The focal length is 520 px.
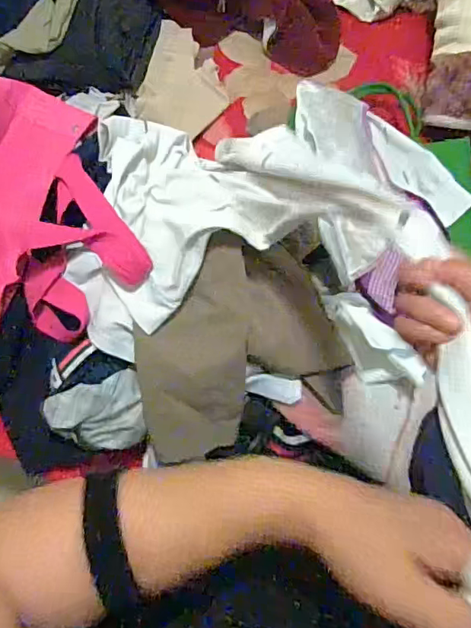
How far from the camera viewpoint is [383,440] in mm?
772

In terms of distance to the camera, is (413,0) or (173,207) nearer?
(173,207)

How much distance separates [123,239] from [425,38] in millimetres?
770

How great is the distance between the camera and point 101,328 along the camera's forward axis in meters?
0.66

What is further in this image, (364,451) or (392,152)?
(392,152)

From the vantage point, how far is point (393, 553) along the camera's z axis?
0.29 m

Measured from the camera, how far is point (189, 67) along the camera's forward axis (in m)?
0.97

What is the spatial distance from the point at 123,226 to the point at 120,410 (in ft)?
0.78

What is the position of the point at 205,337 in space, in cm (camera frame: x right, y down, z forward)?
(-4.1, 2.6, 67.6)

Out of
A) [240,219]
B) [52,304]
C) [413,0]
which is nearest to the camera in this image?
[240,219]

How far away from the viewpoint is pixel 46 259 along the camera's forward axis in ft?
2.23

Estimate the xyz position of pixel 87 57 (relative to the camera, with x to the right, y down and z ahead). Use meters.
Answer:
(-0.280, -0.483, 0.890)

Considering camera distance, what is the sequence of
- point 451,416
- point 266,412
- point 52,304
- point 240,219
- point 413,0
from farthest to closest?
point 413,0 → point 266,412 → point 52,304 → point 240,219 → point 451,416

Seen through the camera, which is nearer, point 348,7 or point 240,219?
point 240,219

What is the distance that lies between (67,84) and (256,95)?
359 millimetres

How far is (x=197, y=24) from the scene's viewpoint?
974 mm

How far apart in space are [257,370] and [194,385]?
91mm

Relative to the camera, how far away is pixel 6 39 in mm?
854

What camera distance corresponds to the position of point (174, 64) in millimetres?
962

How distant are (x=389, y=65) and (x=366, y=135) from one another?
1.027 ft

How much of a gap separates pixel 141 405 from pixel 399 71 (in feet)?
2.70

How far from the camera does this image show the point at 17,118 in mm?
703

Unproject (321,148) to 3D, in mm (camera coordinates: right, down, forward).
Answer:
(130, -253, 772)
